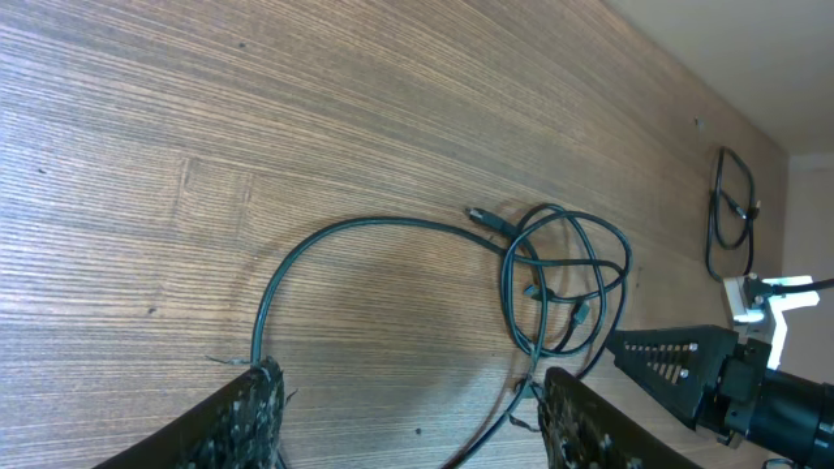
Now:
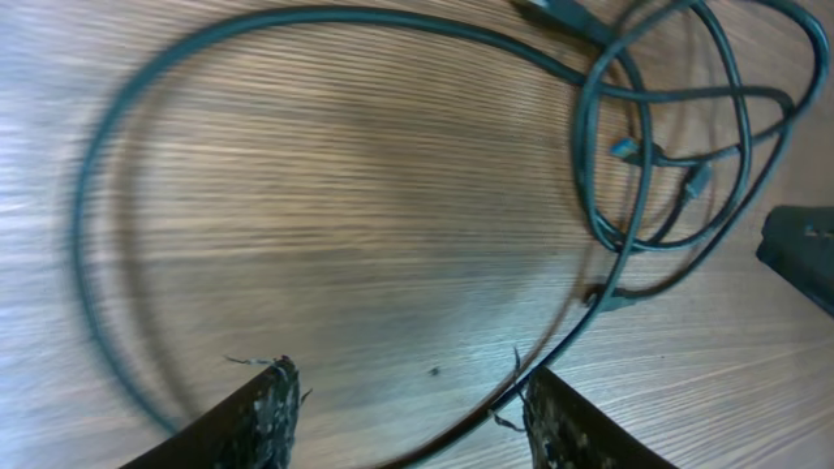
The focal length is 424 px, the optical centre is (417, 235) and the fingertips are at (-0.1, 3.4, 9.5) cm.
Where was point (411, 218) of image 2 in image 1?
[409, 326]
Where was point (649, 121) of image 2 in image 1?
[543, 277]
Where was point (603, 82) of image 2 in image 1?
[516, 254]
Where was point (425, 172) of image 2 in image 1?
[418, 300]
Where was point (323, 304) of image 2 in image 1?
[357, 375]
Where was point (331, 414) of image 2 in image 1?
[352, 454]
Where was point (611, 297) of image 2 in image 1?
[530, 387]
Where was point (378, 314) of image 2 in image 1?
[387, 385]
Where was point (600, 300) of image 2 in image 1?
[522, 388]
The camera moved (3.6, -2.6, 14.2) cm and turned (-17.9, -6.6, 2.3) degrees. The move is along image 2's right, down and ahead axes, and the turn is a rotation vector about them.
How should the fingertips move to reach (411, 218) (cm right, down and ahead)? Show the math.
Same point in image 1: (409, 326)
Lens distortion: small
With the camera's turn undone = (409, 326) rotated by (17.9, 6.6, -2.3) degrees = (459, 191)
Parallax in x = 459 - 411 = 48 px
Pixels from centre = 459 - 417 = 42 px
Depth = (focal length * move right - pixels from centre * move ahead) / parallax = (424 * 3.6 - 42 * 14.2) / 48 = (1526.4 - 596.4) / 48 = 930 / 48 = 19.4 cm
Right of the camera = (x - centre x) * depth / focal length = (411 - 417) * 19.4 / 424 = -0.3 cm
Down from the camera = (y - centre y) * depth / focal length = (218 - 235) * 19.4 / 424 = -0.8 cm
Offset = (right, down, depth) - fingertips = (-0.3, -0.8, 19.4) - (-0.1, 3.4, 9.5) = (-0.2, -4.2, 9.9) cm
Would the fingertips close on that exact spot? no
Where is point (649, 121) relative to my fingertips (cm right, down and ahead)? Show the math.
Same point in image 1: (543, 277)
Lens distortion: small
With the camera's turn undone = (543, 277) rotated by (17.9, 6.6, -2.3) degrees = (601, 135)
Parallax in x = 601 - 649 = -48 px
Pixels from centre = 601 - 417 = 184 px
Depth = (focal length * move right - pixels from centre * move ahead) / parallax = (424 * 3.6 - 184 * 14.2) / (-48) = (1526.4 - 2612.8) / (-48) = -1086.4 / (-48) = 22.6 cm
Right of the camera = (x - centre x) * depth / focal length = (649 - 417) * 22.6 / 424 = 12.4 cm
Down from the camera = (y - centre y) * depth / focal length = (121 - 235) * 22.6 / 424 = -6.1 cm
Offset = (right, down, depth) - fingertips = (12.4, -6.1, 22.6) - (-0.1, 3.4, 9.5) = (12.5, -9.5, 13.1) cm
Would the fingertips close on that exact spot? no
